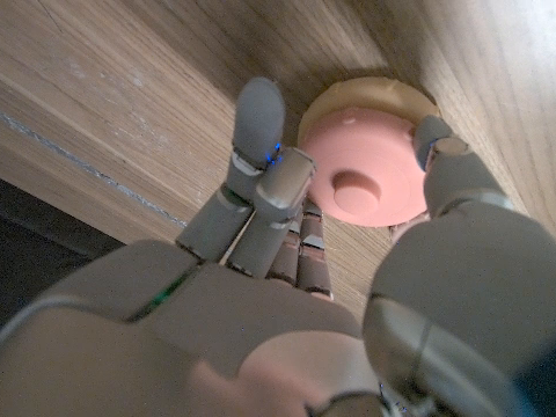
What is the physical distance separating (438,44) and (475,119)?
0.148 feet

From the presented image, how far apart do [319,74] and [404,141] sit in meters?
0.062

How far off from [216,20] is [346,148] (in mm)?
96

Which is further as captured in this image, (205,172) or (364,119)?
(205,172)

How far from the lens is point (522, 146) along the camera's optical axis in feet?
0.435

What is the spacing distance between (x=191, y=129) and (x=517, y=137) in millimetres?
221

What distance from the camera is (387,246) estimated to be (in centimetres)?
24.8

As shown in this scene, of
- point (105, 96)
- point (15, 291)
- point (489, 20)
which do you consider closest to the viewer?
point (489, 20)

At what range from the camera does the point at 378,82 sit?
127mm

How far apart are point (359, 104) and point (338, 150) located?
2.3cm

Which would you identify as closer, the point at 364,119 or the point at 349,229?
the point at 364,119

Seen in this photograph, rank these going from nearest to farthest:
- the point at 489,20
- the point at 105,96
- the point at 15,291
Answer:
the point at 489,20 < the point at 105,96 < the point at 15,291

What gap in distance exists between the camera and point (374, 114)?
4.79 inches

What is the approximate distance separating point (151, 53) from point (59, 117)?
0.527ft

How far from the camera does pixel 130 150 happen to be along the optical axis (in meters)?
0.279

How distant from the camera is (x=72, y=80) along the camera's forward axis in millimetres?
228

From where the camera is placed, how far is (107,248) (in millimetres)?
546

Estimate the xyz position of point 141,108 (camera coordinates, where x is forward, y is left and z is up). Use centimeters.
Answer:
(22.5, 10.8, 7.4)

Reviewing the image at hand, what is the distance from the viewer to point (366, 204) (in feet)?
0.458

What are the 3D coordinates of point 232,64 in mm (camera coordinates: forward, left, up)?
(164, 26, 80)

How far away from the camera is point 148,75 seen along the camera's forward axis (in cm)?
19.5

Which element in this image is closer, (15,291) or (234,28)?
(234,28)

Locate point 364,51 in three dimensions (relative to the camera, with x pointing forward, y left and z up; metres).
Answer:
(0.129, -0.044, 0.073)
